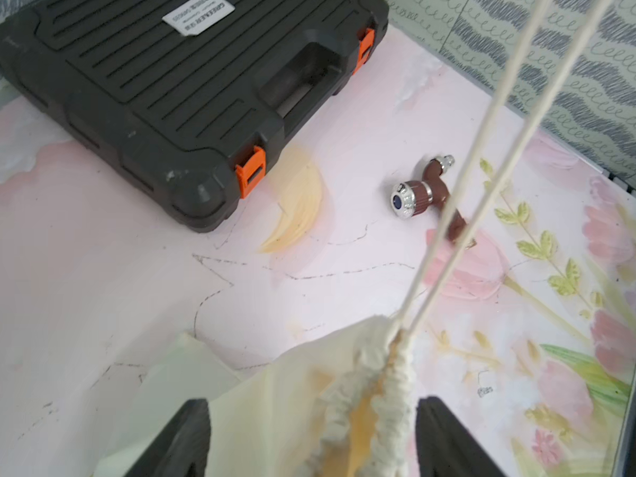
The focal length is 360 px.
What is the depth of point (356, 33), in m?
0.422
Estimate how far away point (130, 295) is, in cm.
33.4
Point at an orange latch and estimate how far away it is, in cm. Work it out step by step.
Pixel: (250, 172)
Edges: (238, 183), (265, 153)
Span in pixels = √((265 − 238)² + (183 − 153)²) = 40 px
Physical span ≈ 3.9 cm
Depth = focal length × physical span ÷ span in pixels = 360 × 3.9 ÷ 40 = 35.1 cm
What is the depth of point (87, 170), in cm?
37.5
